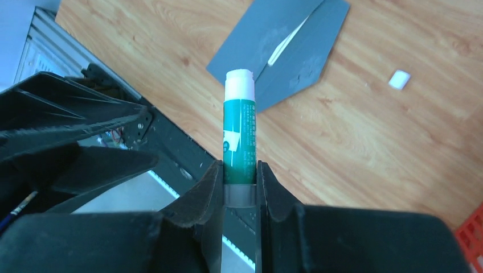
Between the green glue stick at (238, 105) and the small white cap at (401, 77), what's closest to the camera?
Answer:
The green glue stick
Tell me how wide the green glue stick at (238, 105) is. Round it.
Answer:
2 cm
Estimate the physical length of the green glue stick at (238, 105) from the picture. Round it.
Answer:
8 cm
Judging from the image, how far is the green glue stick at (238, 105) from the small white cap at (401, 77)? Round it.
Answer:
31 cm
